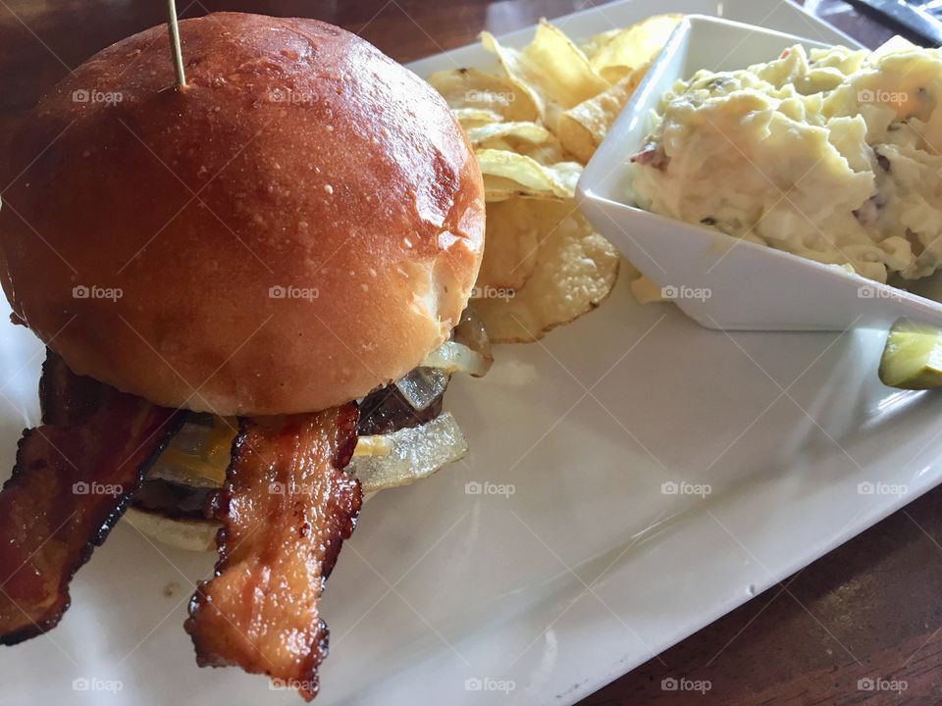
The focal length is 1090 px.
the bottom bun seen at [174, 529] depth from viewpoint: 0.26 meters
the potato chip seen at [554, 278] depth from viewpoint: 0.31 meters
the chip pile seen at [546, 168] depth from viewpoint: 0.32 meters
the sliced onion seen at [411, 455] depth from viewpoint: 0.27 meters
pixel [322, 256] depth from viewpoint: 0.23 meters
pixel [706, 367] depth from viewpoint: 0.31 meters
